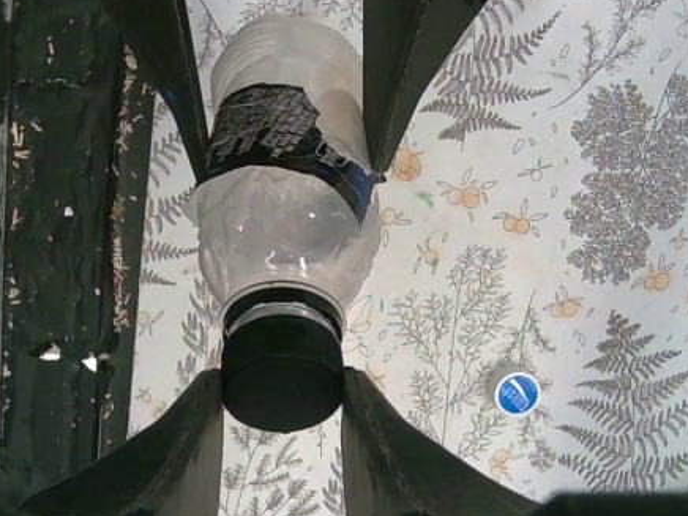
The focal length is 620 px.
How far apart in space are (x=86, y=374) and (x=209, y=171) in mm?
266

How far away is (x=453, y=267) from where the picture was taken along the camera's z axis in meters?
0.393

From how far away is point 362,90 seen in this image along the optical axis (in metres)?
0.213

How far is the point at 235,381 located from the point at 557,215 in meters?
0.307

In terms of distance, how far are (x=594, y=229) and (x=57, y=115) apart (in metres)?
0.336

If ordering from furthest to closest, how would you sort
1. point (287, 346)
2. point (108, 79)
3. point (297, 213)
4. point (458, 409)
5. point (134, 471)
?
point (458, 409), point (108, 79), point (297, 213), point (287, 346), point (134, 471)

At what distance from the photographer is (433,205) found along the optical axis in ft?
1.273

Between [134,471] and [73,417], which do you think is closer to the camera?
[134,471]

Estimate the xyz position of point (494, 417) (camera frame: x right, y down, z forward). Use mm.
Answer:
(97, 104, 405)

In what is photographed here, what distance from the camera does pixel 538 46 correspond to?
1.258 feet

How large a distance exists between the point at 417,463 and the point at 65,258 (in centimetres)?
34.7

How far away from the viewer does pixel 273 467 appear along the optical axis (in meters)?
0.397

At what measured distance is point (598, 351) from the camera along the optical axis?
0.405 metres

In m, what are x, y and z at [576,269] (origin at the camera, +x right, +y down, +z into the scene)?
(0.144, 0.008, 0.399)

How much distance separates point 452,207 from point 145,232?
18.9cm

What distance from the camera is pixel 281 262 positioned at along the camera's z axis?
0.161m

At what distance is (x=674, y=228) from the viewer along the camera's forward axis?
0.401 meters

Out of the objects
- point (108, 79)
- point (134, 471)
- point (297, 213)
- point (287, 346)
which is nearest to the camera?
point (134, 471)

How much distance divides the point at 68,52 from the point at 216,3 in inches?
3.71

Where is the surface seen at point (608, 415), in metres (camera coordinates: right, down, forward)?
(0.171, 0.103, 0.410)

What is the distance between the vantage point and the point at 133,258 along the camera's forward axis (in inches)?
15.03

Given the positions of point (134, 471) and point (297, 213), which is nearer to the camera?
point (134, 471)
